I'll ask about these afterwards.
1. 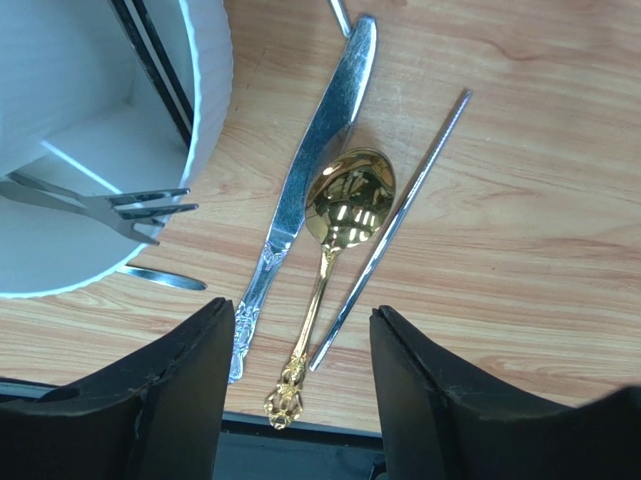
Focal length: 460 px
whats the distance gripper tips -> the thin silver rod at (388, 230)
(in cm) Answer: 11.5 cm
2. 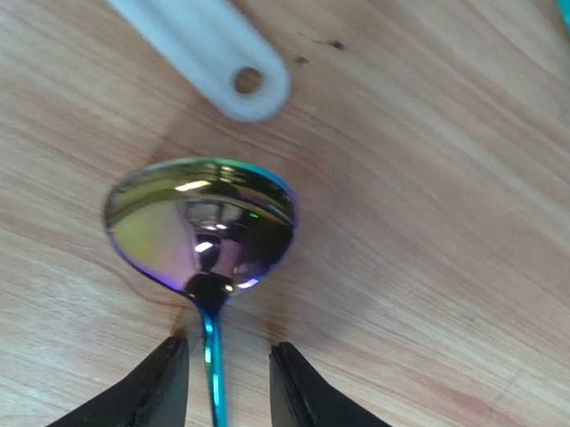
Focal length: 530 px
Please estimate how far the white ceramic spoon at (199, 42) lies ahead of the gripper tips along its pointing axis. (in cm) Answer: 0.9 cm
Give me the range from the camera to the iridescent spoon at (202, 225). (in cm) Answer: 11.0 cm
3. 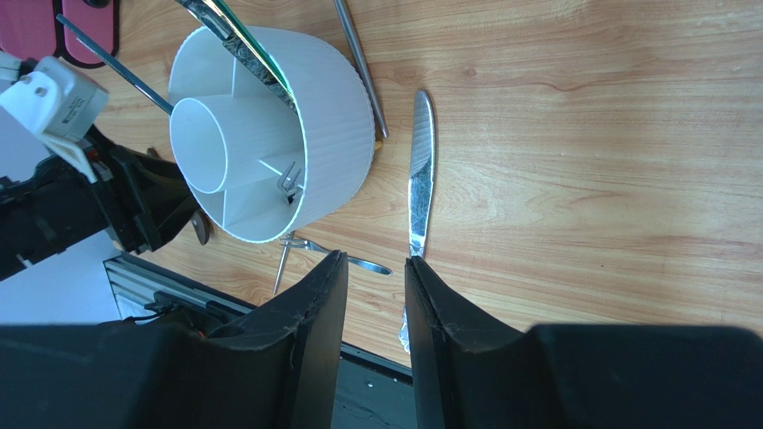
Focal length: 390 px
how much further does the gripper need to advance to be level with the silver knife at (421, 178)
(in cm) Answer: 12.6 cm
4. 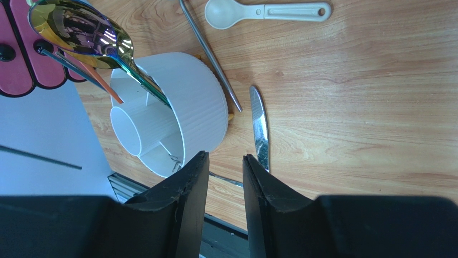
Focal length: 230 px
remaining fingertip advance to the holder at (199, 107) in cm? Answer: 8.8 cm
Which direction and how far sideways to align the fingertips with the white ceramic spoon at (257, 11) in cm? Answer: right by 3.1 cm
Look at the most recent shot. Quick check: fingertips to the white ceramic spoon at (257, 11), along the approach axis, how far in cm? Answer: 14.5 cm
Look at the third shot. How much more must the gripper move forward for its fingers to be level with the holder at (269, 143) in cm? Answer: 11.8 cm
